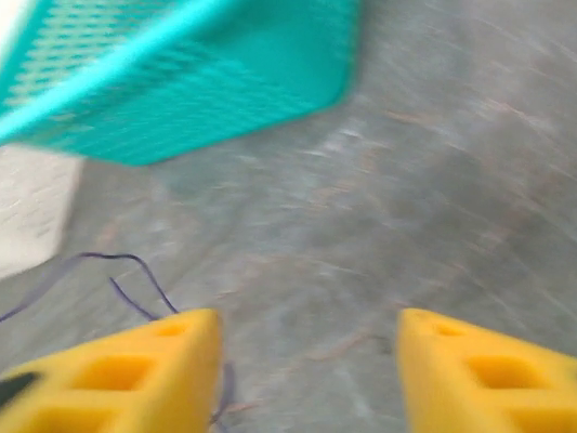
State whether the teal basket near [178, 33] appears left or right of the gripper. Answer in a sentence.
With the gripper as reference, the teal basket near [178, 33] sits to the left.
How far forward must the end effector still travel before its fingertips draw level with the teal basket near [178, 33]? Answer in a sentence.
Along the gripper's pointing direction, the teal basket near [178, 33] lies ahead of the fingertips by 0.072 metres.
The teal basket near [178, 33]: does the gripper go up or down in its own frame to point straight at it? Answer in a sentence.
For pointing at the teal basket near [178, 33], the required vertical shift in the gripper frame is up.
